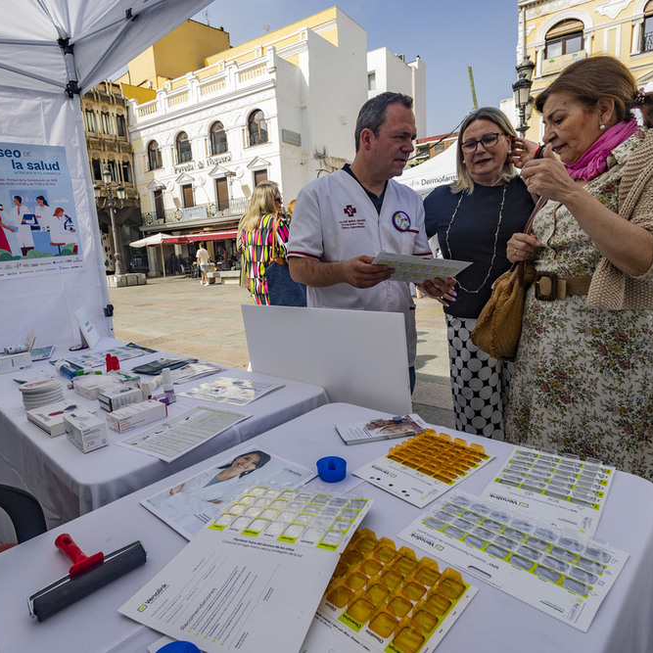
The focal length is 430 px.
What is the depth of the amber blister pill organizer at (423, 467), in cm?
109.9
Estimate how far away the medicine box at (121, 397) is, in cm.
167.4
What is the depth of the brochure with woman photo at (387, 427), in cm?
132.7
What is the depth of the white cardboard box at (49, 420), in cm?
156.3
